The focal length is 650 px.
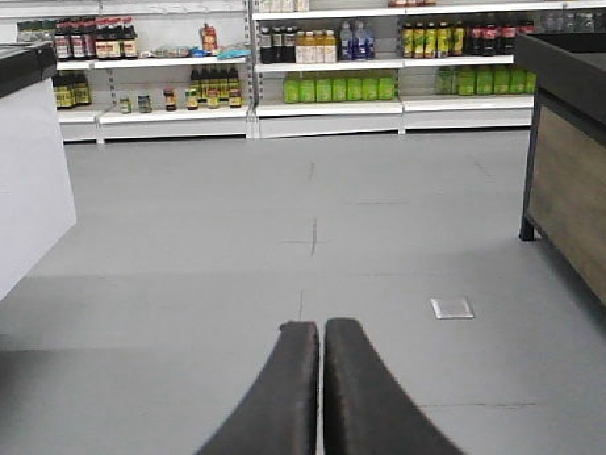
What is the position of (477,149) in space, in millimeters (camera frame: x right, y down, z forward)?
(972, -436, 3598)

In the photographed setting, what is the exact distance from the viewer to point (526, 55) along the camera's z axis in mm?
2102

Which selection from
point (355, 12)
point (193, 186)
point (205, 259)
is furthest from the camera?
point (355, 12)

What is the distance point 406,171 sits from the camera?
3.29 meters

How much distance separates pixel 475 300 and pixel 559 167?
0.50 metres

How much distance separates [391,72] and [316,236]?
1840 millimetres

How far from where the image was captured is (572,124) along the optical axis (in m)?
1.90

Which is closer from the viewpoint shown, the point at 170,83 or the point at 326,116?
the point at 326,116

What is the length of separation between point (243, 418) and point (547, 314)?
80.52 inches

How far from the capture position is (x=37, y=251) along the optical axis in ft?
5.53

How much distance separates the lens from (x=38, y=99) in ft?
5.55

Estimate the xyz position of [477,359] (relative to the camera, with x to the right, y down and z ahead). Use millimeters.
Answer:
(475, 360, 1782)

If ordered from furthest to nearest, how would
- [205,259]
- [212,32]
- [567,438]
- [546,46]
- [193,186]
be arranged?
[212,32] → [193,186] → [205,259] → [546,46] → [567,438]

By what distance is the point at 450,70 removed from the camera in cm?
406.6

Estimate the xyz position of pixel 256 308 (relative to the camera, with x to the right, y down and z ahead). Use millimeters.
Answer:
(-148, 259, 2093)

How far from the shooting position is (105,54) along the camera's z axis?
394.2 centimetres

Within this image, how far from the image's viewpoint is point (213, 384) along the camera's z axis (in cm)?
173.5

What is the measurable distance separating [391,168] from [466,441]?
201.6 centimetres

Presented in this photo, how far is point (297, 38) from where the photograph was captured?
12.786 ft

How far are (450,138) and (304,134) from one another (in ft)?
2.90

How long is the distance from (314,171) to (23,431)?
2058mm

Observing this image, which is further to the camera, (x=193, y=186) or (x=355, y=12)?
(x=355, y=12)

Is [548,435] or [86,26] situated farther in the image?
[86,26]
